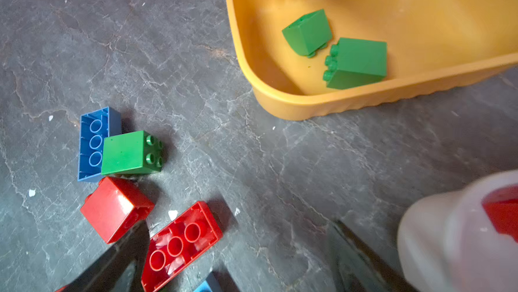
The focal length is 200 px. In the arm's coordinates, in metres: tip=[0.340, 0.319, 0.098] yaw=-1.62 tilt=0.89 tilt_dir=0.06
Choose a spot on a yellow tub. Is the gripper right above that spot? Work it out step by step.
Yellow tub: at (433, 1)
Going straight down, the gripper lands at: (245, 224)
Error right in the picture ~ 0.210 m
Error up in the picture ~ 0.201 m
Picture right, in the arm's axes = (cos(yaw), sin(yaw)) = (cos(-1.62), sin(-1.62)) = (-0.049, -0.999)
Picture up, in the arm's axes = (-sin(yaw), cos(yaw)) = (0.999, -0.049)
Move = error right * picture right + error up * picture up = 0.210 * (-0.049, -0.999) + 0.201 * (0.999, -0.049) = (0.191, -0.220) m
Target = tip + move = (0.340, 0.319) + (0.191, -0.220) = (0.531, 0.099) m
Length of the move = sqrt(0.191**2 + (-0.220)**2) = 0.291 m
Lined up (within 0.02 m)? 0.291 >= 0.02, so no
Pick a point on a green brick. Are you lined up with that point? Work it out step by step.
Green brick: at (131, 150)
Going straight down, the gripper lands at: (245, 224)
Error right in the picture ~ -0.096 m
Error up in the picture ~ 0.056 m
Picture right, in the arm's axes = (cos(yaw), sin(yaw)) = (cos(-1.62), sin(-1.62)) = (-0.049, -0.999)
Picture up, in the arm's axes = (-sin(yaw), cos(yaw)) = (0.999, -0.049)
Move = error right * picture right + error up * picture up = -0.096 * (-0.049, -0.999) + 0.056 * (0.999, -0.049) = (0.061, 0.093) m
Target = tip + move = (0.340, 0.319) + (0.061, 0.093) = (0.401, 0.412) m
Length of the move = sqrt(0.061**2 + 0.093**2) = 0.111 m
Lined up (within 0.02 m)? 0.111 >= 0.02, so no
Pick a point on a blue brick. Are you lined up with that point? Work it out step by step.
Blue brick: at (99, 123)
Going straight down, the gripper lands at: (245, 224)
Error right in the picture ~ -0.147 m
Error up in the picture ~ 0.089 m
Picture right, in the arm's axes = (cos(yaw), sin(yaw)) = (cos(-1.62), sin(-1.62)) = (-0.049, -0.999)
Picture up, in the arm's axes = (-sin(yaw), cos(yaw)) = (0.999, -0.049)
Move = error right * picture right + error up * picture up = -0.147 * (-0.049, -0.999) + 0.089 * (0.999, -0.049) = (0.096, 0.142) m
Target = tip + move = (0.340, 0.319) + (0.096, 0.142) = (0.436, 0.461) m
Length of the move = sqrt(0.096**2 + 0.142**2) = 0.171 m
Lined up (within 0.02 m)? 0.171 >= 0.02, so no
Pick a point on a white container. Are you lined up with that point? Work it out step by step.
White container: at (458, 259)
Going straight down, the gripper lands at: (245, 224)
Error right in the picture ~ 0.106 m
Error up in the picture ~ -0.012 m
Picture right, in the arm's axes = (cos(yaw), sin(yaw)) = (cos(-1.62), sin(-1.62)) = (-0.049, -0.999)
Picture up, in the arm's axes = (-sin(yaw), cos(yaw)) = (0.999, -0.049)
Move = error right * picture right + error up * picture up = 0.106 * (-0.049, -0.999) + (-0.012) * (0.999, -0.049) = (-0.017, -0.105) m
Target = tip + move = (0.340, 0.319) + (-0.017, -0.105) = (0.323, 0.214) m
Length of the move = sqrt((-0.017)**2 + (-0.105)**2) = 0.106 m
Lined up (within 0.02 m)? 0.106 >= 0.02, so no
